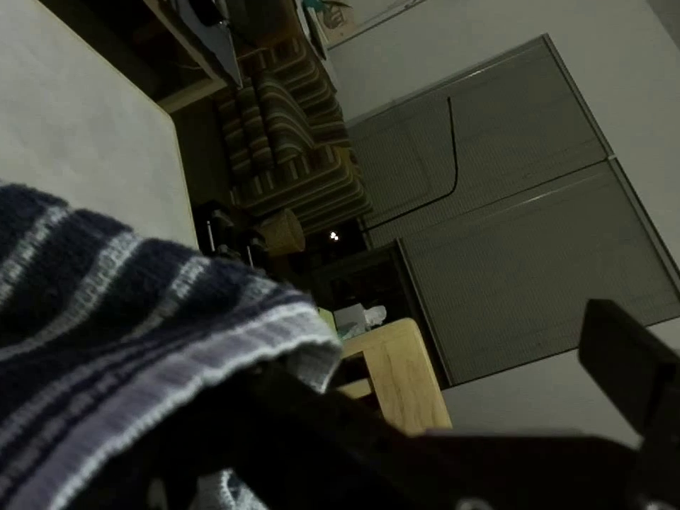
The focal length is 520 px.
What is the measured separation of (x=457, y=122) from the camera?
119.22 inches

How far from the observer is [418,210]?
2.989 meters

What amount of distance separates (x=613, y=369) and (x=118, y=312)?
0.127m

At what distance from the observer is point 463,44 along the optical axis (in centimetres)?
310.8

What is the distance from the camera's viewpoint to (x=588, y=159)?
279.5 centimetres

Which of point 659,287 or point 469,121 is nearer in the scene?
point 659,287

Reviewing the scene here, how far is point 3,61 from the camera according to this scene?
36.0 cm

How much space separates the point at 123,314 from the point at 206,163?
258.8cm

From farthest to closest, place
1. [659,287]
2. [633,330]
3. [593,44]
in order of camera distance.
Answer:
[593,44] > [659,287] > [633,330]

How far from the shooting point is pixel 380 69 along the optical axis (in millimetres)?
3228

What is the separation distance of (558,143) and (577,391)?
1328mm

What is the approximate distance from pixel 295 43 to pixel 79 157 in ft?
8.544

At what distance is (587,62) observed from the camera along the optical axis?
9.511ft

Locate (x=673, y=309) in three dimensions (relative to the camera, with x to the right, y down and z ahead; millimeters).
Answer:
(1651, 268, 2548)

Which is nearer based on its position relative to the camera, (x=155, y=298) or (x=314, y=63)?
(x=155, y=298)

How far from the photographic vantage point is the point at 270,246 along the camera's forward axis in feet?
8.815

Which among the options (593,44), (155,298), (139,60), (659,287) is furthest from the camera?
(593,44)

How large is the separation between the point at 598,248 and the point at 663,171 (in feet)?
1.719

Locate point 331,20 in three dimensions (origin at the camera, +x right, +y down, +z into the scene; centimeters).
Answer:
(-5.2, -150.0, 333.9)

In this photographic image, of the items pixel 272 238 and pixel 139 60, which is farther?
pixel 272 238

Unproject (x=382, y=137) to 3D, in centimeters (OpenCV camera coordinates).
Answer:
(25.5, -71.4, 314.5)

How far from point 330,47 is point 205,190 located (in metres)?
1.450

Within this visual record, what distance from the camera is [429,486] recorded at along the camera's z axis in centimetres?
7.3
